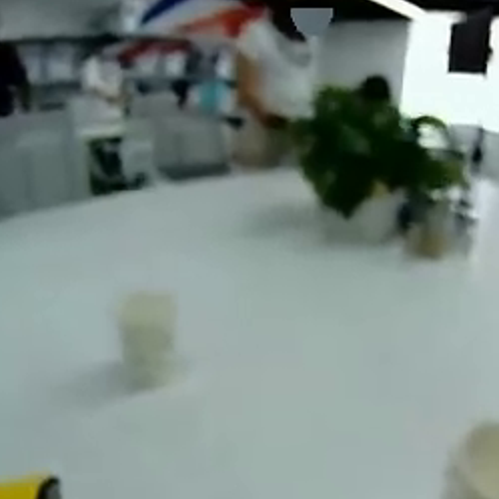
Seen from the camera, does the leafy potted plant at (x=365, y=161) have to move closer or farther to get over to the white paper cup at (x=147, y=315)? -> Closer
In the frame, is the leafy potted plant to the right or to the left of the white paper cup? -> Right
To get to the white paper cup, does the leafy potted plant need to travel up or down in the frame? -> Down
